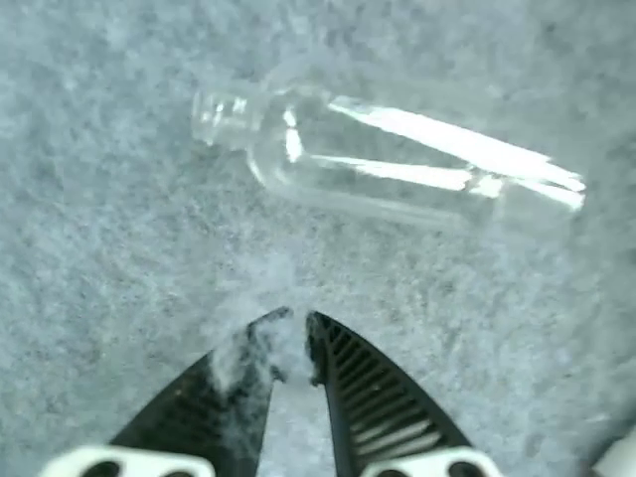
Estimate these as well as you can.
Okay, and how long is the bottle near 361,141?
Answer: The actual length of the bottle near 361,141 is close to 14.5 centimeters.
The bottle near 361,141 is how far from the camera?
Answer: Along the camera's viewing axis, the bottle near 361,141 is 15.6 centimeters out.
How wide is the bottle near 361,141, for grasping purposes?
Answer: To grasp the bottle near 361,141, the gripper must open about 4.7 centimeters.
